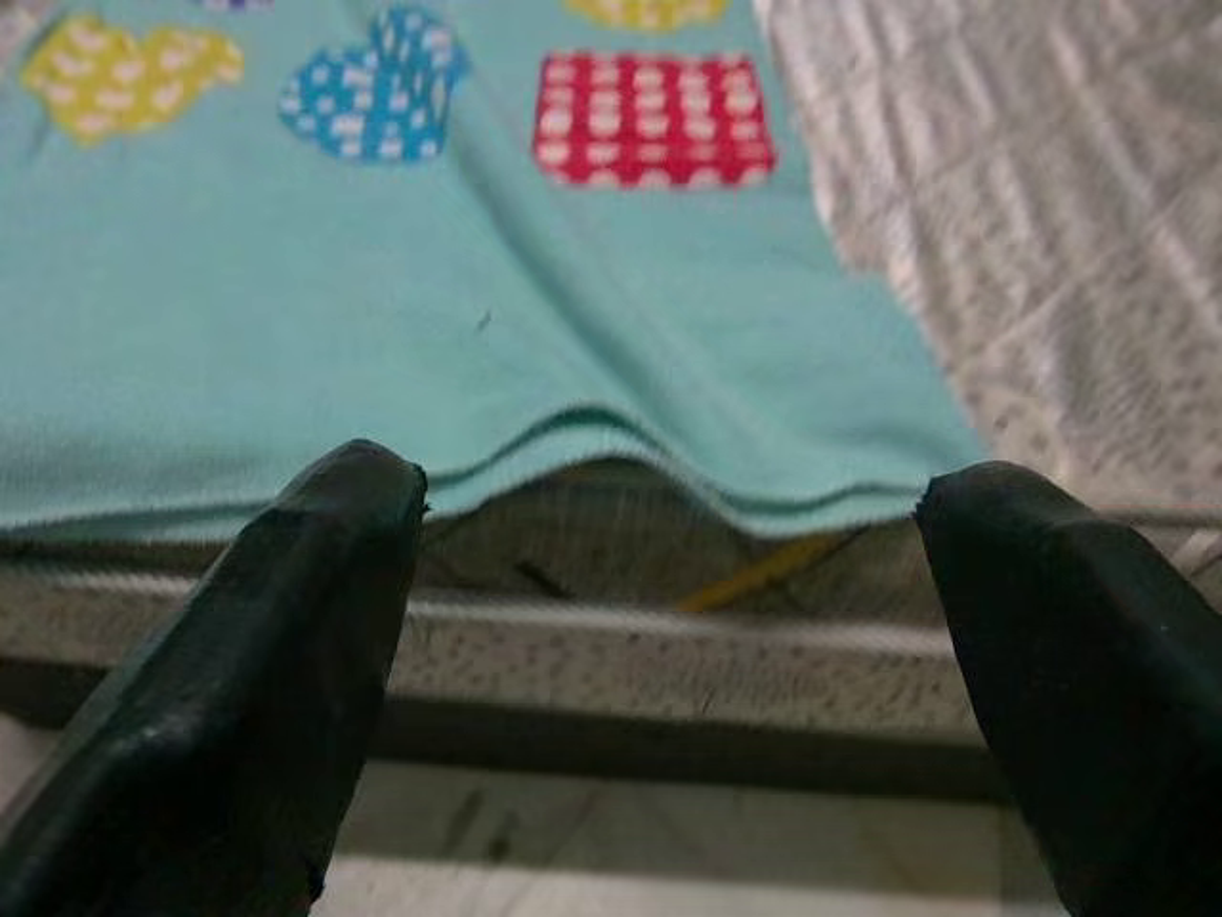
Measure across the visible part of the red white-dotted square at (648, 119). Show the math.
Real size ≈ 13.6 cm
Endpoints: (537, 118), (766, 121)
Size in the image = sqrt((766 - 537)^2 + (121 - 118)^2) = 229 px
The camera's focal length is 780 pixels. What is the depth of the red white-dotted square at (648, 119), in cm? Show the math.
Depth = focal length * real size / size in the image = 780 * 13.6 / 229 = 46.3 cm
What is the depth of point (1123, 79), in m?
0.529
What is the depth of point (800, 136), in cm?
46.1
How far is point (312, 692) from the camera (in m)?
0.065
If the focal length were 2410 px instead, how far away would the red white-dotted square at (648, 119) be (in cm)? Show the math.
Depth = focal length * real size / size in the image = 2410 * 13.6 / 229 = 143.1 cm
